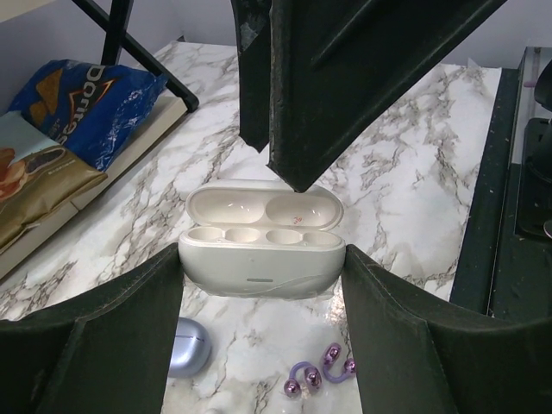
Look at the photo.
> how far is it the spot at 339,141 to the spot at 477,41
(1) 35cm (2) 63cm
2
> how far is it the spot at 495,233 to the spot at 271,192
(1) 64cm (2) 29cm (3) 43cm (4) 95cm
2
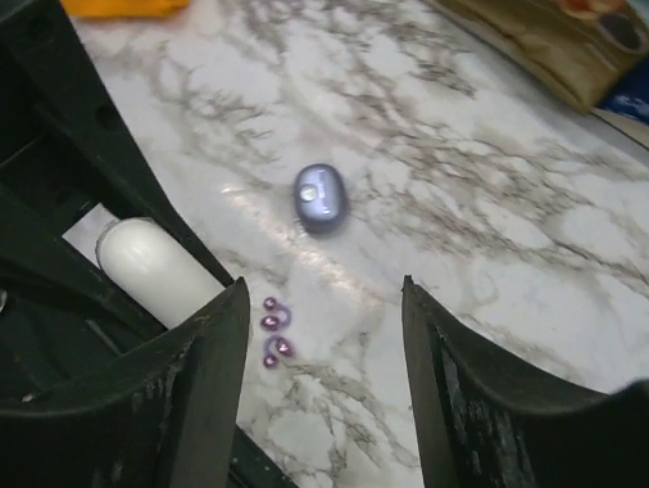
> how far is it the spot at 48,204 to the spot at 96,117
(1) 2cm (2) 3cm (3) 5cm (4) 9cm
3
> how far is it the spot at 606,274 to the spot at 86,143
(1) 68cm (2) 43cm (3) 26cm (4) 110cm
2
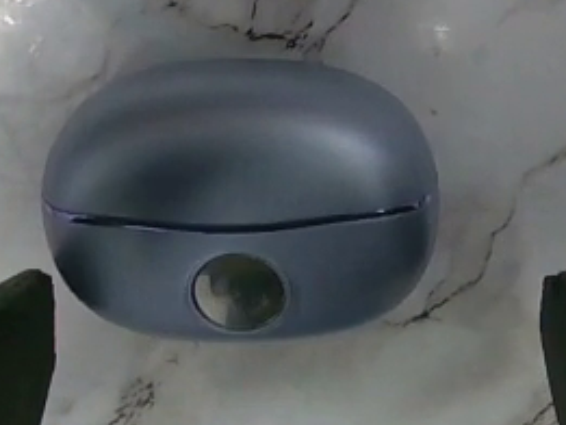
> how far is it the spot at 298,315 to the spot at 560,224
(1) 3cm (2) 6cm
2
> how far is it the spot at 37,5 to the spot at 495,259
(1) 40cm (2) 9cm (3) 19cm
2
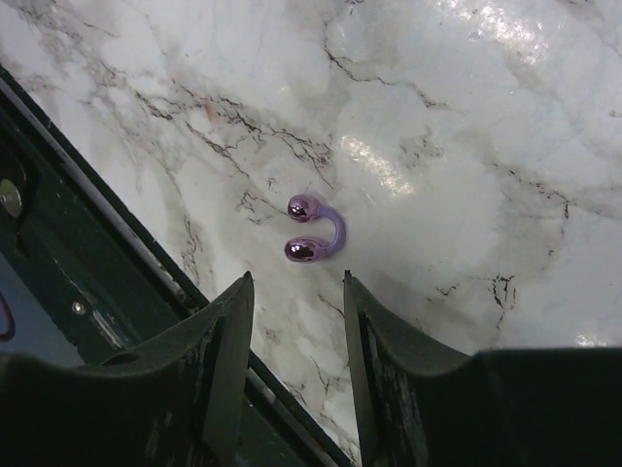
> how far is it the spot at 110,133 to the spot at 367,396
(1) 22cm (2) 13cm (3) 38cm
1
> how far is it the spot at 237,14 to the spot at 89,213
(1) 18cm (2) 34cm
1
